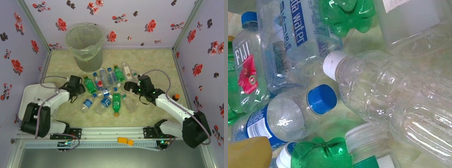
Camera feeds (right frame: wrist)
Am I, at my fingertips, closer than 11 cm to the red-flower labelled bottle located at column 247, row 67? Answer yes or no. no
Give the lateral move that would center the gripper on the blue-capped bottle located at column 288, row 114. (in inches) left 3.3
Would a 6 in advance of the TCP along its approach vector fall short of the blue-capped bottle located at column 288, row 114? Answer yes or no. no
